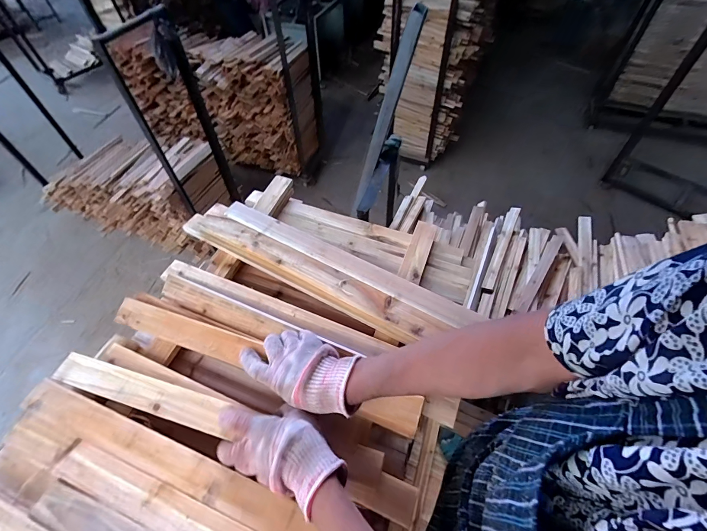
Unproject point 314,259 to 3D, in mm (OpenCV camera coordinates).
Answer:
(-68, -10, 597)

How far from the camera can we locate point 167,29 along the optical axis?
1.476 metres

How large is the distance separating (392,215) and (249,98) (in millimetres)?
1560

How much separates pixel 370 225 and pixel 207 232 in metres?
0.321

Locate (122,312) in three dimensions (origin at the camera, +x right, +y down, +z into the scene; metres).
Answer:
(-0.371, 0.076, 0.544)

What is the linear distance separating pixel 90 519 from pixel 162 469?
81 mm

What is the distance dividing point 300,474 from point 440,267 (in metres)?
0.426

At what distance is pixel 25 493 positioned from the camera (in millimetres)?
408

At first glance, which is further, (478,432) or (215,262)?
(215,262)

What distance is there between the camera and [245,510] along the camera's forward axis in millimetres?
395

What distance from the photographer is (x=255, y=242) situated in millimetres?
620

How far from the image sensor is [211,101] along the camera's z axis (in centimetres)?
238.4

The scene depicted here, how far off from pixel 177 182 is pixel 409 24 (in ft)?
5.242

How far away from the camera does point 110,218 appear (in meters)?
2.285

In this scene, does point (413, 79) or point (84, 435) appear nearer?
point (84, 435)

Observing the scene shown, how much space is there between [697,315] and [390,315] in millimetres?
374

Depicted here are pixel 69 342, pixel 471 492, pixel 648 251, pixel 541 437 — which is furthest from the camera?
pixel 69 342

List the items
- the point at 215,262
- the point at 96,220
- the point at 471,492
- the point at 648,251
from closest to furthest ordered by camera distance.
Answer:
1. the point at 471,492
2. the point at 215,262
3. the point at 648,251
4. the point at 96,220

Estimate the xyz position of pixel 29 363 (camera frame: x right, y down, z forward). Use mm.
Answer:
(-1987, 601, 2073)

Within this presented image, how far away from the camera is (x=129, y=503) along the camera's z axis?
39.7 cm

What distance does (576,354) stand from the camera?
0.275m

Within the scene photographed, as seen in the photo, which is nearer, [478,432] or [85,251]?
[478,432]

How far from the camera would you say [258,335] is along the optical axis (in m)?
0.530
